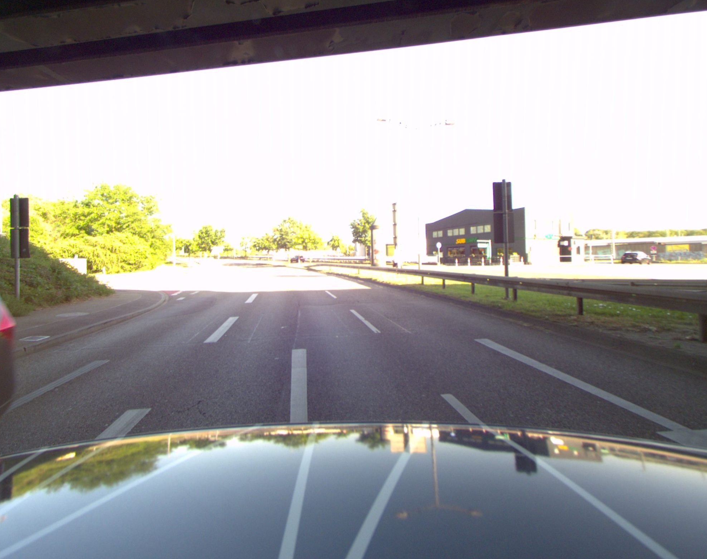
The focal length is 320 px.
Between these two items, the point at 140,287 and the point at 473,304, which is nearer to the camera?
the point at 473,304

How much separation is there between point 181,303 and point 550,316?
42.0 ft

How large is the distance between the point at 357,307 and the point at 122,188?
55959 mm

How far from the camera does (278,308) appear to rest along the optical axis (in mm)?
10978

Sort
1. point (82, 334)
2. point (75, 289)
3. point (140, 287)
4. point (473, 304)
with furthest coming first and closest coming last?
1. point (140, 287)
2. point (75, 289)
3. point (473, 304)
4. point (82, 334)

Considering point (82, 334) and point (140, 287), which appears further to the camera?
point (140, 287)

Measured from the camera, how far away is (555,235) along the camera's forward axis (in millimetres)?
46383

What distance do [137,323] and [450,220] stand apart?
51.3 meters

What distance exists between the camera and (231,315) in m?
9.83

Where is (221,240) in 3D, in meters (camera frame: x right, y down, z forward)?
(-22.69, -6.65, 52.96)

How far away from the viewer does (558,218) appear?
154 ft

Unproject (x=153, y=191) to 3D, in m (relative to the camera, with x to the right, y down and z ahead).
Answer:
(-37.03, -16.12, 55.13)

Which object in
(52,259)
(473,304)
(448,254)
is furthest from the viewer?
(448,254)

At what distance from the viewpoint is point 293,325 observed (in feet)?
26.9

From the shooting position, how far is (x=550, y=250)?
46084 millimetres

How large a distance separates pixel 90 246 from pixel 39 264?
32.3m

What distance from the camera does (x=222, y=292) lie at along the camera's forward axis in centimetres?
1740

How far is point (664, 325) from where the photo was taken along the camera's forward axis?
712 centimetres

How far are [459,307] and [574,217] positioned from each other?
48.0 m

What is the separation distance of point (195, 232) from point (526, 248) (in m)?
55.7

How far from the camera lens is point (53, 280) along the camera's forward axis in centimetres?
1115

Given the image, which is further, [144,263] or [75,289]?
[144,263]

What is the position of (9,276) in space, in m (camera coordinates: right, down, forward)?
(-11.94, -0.09, 9.94)
